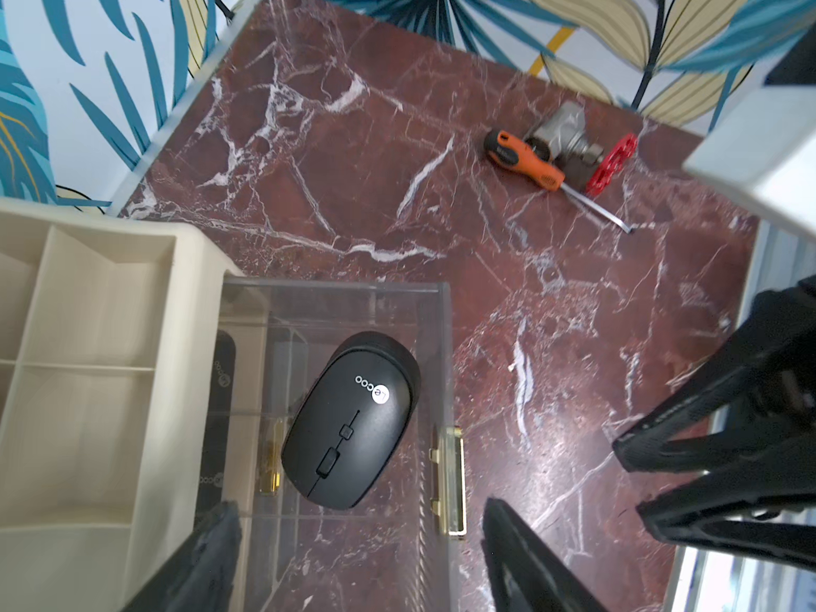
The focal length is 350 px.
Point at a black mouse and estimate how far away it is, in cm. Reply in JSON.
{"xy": [351, 420], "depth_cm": 19.5}
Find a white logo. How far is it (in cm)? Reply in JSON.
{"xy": [379, 391], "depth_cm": 19.6}
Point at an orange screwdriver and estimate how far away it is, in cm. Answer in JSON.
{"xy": [509, 152], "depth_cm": 41.8}
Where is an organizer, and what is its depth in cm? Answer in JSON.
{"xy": [46, 428], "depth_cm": 13.9}
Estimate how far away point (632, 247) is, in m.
0.409
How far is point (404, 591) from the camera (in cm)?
33.9
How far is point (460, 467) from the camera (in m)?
0.171
